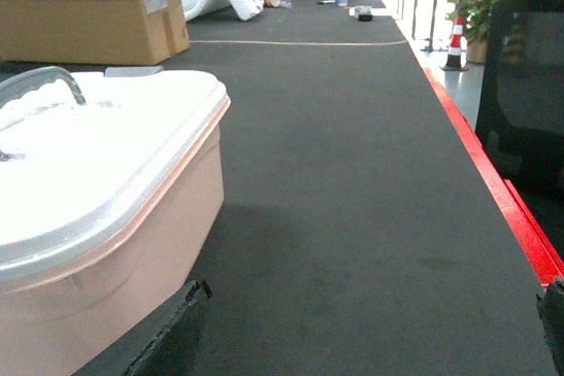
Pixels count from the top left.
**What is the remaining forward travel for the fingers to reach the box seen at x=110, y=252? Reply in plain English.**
Only counting the approach direction, the box seen at x=110, y=252 is forward of the fingertip plane by 0.110 m.

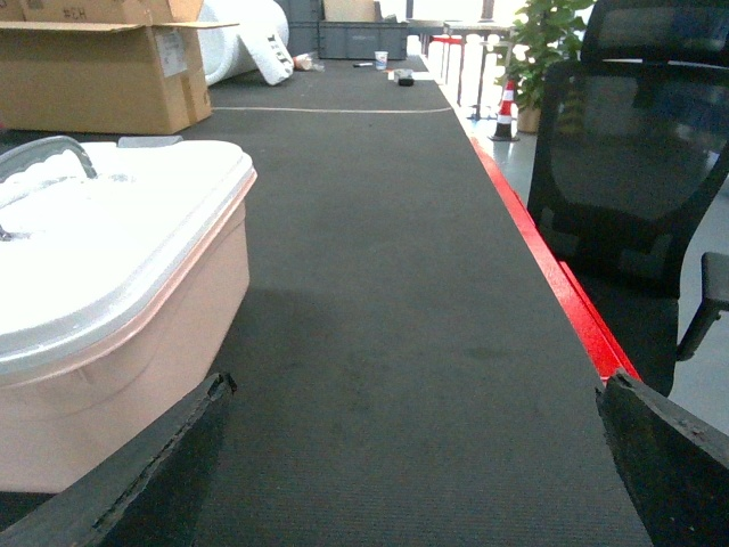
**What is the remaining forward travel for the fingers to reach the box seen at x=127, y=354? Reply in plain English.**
Only counting the approach direction, the box seen at x=127, y=354 is forward of the fingertip plane by 0.120 m.

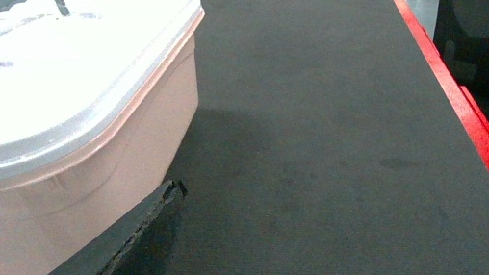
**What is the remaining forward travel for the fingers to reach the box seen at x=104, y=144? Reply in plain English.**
Only counting the approach direction, the box seen at x=104, y=144 is forward of the fingertip plane by 0.120 m.

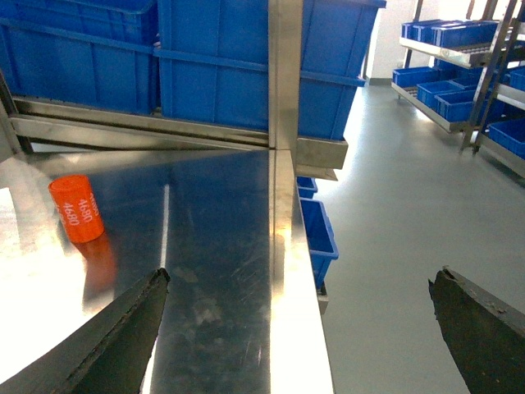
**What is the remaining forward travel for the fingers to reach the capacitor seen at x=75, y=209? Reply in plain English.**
Only counting the approach direction, the capacitor seen at x=75, y=209 is forward of the fingertip plane by 0.287 m.

